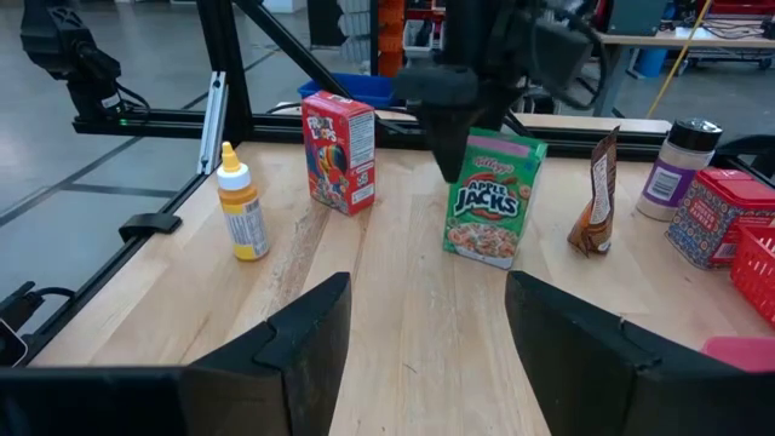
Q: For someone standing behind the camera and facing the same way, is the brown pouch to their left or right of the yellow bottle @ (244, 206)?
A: Right.
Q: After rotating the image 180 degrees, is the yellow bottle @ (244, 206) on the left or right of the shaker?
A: Right.
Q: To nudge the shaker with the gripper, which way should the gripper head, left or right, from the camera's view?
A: Right.
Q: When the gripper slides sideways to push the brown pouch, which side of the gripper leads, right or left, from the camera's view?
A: Right.
